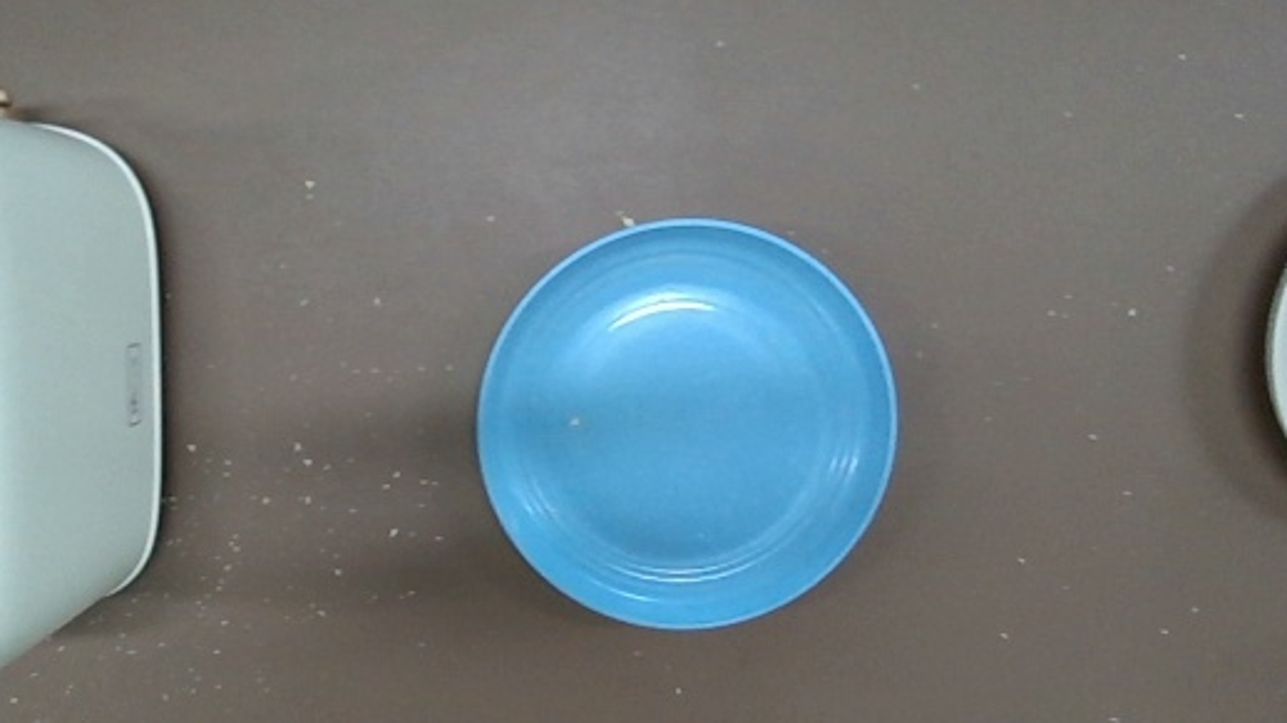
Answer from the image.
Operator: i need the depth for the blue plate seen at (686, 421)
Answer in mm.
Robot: Measured from the camera, the blue plate seen at (686, 421) is 474 millimetres away.
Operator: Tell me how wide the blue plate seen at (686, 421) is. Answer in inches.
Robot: The real width of the blue plate seen at (686, 421) is roughly 7.8 inches.
